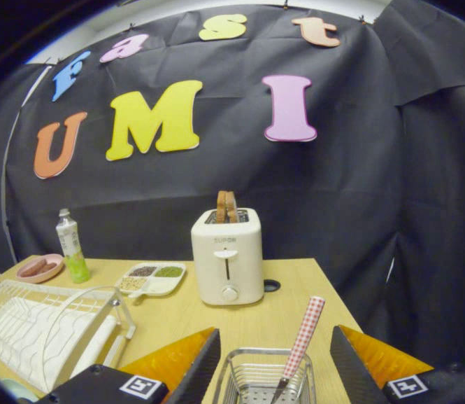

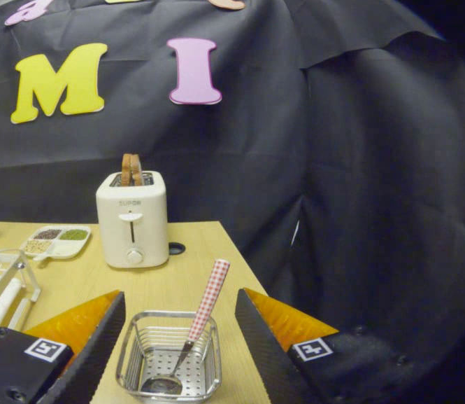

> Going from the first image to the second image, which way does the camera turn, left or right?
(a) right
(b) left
(a)
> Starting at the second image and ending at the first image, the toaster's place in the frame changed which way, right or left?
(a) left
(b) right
(b)
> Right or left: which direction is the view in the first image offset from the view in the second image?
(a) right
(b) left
(b)
